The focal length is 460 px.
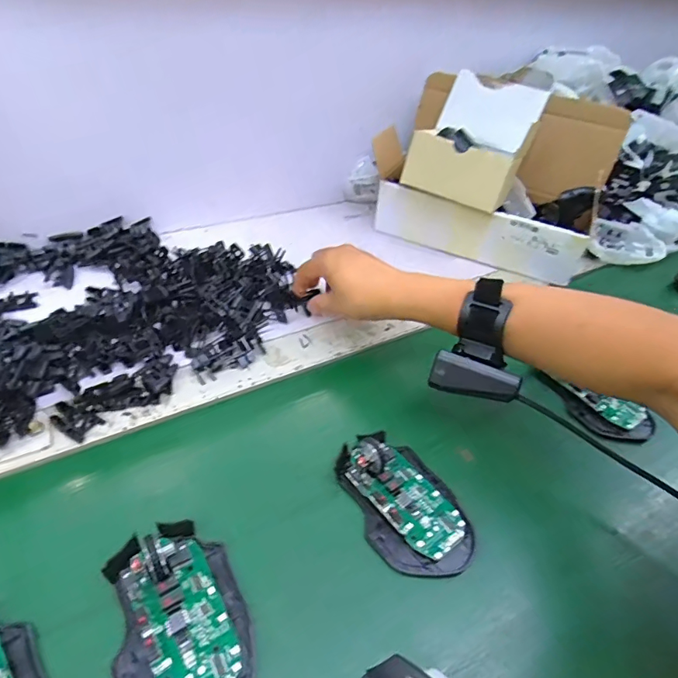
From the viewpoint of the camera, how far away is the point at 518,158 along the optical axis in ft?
1.968

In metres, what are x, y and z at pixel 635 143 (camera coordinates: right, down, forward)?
(0.458, -0.301, 0.708)

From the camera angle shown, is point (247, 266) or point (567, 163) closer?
point (247, 266)

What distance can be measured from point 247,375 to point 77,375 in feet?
0.477

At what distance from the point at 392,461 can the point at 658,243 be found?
1.859 ft

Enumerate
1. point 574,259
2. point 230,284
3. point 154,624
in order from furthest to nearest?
point 574,259 > point 230,284 > point 154,624

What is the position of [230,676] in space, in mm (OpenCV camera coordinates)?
(-59, 185, 252)

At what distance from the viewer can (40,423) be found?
0.359 metres

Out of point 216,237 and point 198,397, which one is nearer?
point 198,397

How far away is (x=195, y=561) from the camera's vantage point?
29.3 cm

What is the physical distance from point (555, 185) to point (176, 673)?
0.680 metres

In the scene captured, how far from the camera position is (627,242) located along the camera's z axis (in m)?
0.675

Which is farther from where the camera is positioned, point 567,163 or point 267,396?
point 567,163

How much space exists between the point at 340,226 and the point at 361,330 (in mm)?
222

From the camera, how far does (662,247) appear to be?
2.157ft

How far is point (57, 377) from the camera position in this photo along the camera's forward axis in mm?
392

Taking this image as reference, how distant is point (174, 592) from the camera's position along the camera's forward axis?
0.277m

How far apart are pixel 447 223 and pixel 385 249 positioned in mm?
87

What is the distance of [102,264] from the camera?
1.735 feet

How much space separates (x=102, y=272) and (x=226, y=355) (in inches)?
8.01

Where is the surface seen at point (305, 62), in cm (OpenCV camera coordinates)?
(-5.0, -41.1, 68.2)

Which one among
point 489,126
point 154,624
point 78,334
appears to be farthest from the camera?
point 489,126

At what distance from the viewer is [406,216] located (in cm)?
62.2
